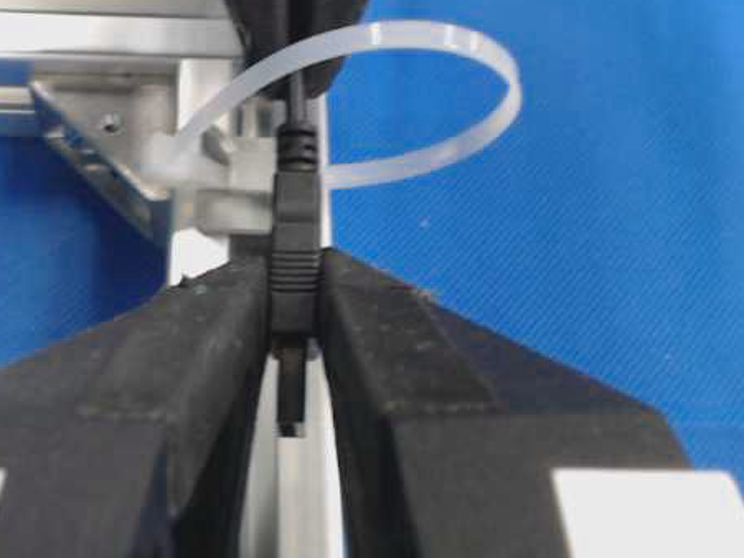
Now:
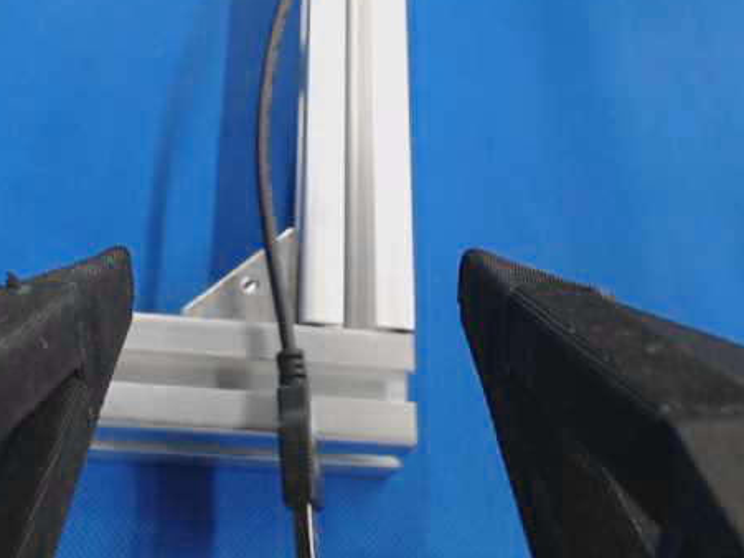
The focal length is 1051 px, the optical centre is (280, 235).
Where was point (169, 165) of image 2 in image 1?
out of view
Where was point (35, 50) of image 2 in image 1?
out of view
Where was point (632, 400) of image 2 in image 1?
on the gripper
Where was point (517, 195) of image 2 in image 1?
out of view
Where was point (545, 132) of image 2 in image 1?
out of view
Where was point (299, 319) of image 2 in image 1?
out of view
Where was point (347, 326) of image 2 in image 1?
out of view
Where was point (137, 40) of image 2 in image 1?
out of view
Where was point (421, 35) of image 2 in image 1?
out of view
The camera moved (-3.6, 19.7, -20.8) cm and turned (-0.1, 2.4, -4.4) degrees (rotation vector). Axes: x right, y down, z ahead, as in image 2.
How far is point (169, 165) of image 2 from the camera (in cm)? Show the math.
Match in image 1: out of view, so can't triangulate
Depth by eye ≈ 32.0 cm
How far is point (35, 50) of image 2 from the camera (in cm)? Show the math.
Match in image 1: out of view, so can't triangulate
Depth by eye ≈ 33.6 cm
